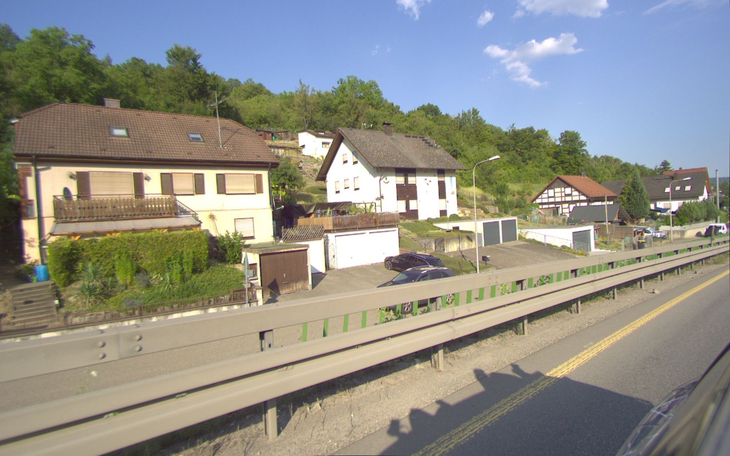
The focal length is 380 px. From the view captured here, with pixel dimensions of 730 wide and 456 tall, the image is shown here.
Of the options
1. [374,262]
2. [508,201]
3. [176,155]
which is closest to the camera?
[176,155]

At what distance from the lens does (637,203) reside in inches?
2116

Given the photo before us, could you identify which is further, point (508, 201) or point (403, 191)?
point (508, 201)

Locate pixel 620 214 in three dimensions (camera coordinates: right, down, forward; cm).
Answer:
(3651, -118, 5290)

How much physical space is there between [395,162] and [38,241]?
2919 centimetres

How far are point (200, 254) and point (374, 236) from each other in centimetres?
1348

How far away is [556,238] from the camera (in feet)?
121

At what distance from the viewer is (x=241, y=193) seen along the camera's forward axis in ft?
78.3

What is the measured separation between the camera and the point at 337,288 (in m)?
21.2

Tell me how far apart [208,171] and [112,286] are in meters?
8.60

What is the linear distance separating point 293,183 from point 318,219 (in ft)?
43.6

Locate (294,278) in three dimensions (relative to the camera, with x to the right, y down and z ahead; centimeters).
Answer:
(-355, 284, 2045)

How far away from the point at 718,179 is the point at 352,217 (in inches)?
3378

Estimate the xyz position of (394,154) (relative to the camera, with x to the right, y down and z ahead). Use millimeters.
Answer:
(3780, -7279, 40931)

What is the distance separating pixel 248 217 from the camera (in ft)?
79.4

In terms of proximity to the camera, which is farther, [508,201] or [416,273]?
[508,201]

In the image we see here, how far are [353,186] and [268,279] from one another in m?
23.7

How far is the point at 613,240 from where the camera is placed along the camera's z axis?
40509 mm

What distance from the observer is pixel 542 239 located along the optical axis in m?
37.1

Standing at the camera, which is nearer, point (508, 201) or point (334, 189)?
point (334, 189)

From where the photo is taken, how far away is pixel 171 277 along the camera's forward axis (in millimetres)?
17366

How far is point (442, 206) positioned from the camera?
4389 centimetres

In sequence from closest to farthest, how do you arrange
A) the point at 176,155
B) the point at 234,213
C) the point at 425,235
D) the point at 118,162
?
the point at 118,162
the point at 176,155
the point at 234,213
the point at 425,235
